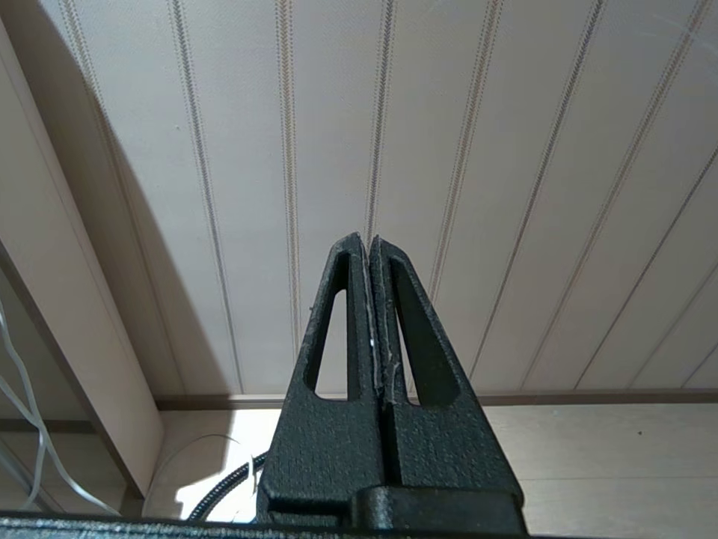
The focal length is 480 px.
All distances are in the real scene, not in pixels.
Distance from the point at 630,290 to the point at 616,333?
About 0.111 meters
What's the camera's distance to the point at 704,147?
About 0.662 meters
does the point at 226,66 sit closer to the lens than the point at 630,290 does
Yes
